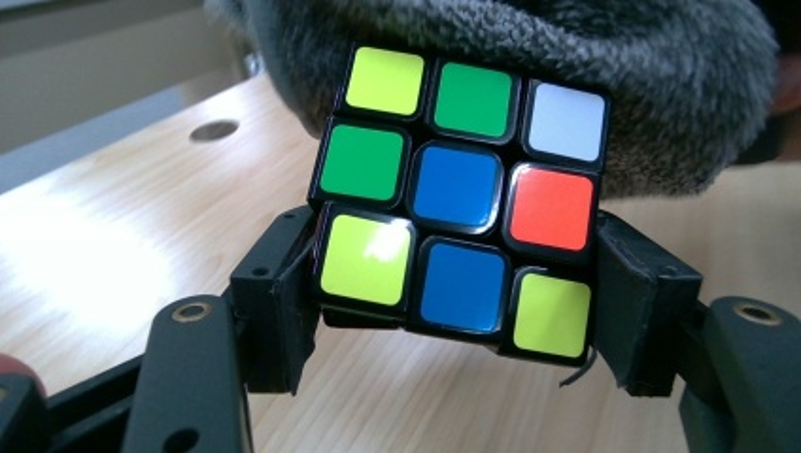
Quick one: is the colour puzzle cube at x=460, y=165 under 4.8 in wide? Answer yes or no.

yes

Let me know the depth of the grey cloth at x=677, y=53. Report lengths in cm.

Somewhere near 10.2 cm.

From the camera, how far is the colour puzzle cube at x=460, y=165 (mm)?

It's 84 mm away.

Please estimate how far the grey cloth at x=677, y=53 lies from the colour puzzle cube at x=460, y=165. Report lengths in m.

It's about 0.067 m.

